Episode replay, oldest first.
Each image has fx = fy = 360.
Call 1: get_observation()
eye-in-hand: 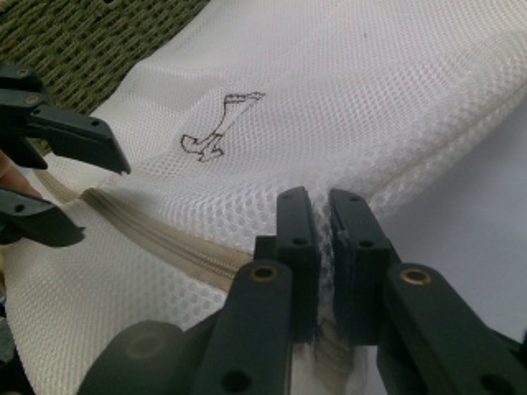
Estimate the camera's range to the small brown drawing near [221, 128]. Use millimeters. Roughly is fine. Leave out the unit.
276
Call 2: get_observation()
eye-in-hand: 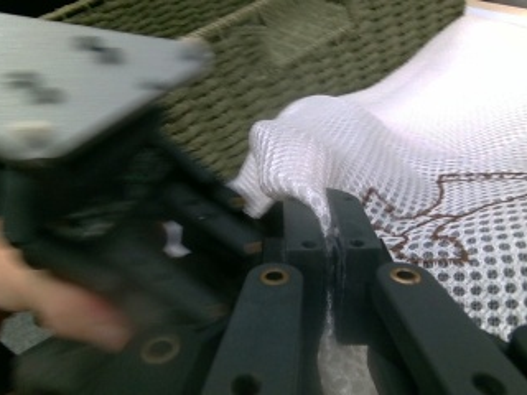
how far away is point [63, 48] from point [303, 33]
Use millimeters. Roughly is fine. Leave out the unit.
215
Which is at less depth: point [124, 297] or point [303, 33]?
point [124, 297]
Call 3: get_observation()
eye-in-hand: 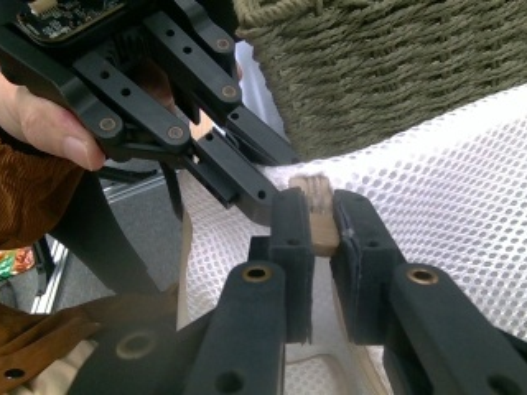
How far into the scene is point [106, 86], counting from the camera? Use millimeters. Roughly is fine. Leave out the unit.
133
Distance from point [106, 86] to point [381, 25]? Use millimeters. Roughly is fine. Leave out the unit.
120
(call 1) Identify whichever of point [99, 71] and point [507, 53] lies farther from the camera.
point [99, 71]
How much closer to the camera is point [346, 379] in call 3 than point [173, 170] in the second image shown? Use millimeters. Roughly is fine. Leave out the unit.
55
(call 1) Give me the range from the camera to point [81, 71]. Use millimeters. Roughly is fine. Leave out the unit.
365
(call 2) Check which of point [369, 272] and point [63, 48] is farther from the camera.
point [63, 48]
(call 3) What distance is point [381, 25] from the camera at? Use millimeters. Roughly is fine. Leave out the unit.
160
